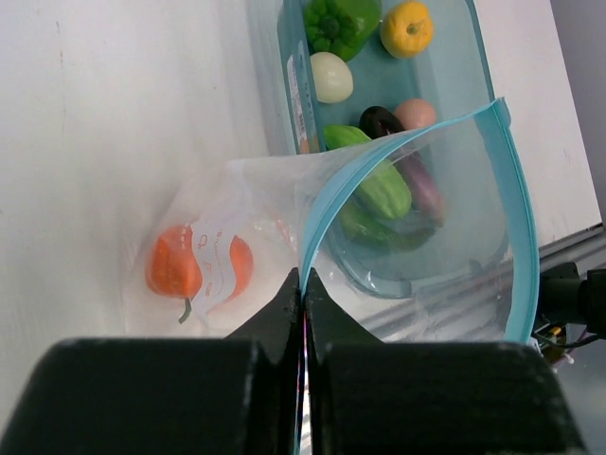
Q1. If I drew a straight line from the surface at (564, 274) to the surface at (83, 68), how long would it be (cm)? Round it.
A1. 67

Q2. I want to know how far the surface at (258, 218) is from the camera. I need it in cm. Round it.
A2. 35

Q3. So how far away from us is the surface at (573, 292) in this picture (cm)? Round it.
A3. 49

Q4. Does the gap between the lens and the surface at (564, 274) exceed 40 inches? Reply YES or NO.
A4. NO

